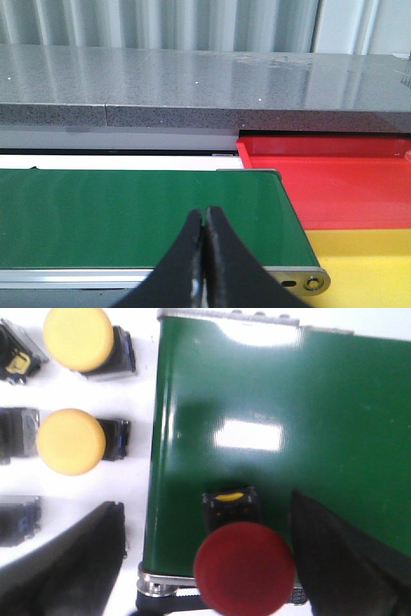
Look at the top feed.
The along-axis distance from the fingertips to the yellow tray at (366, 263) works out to 17.8 cm.
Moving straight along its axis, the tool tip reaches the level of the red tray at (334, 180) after 34.5 cm.
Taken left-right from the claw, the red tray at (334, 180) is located 19.6 cm right.
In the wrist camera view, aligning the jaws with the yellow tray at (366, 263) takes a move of 16.9 cm right and 16.5 cm down.
